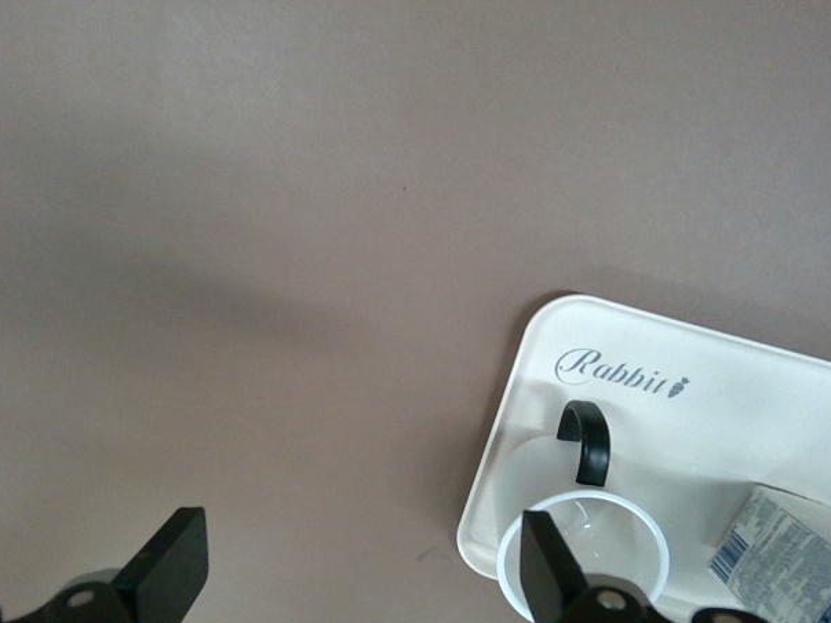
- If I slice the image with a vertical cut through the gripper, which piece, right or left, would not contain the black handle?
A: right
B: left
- B
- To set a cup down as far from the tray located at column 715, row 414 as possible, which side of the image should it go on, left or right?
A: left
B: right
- A
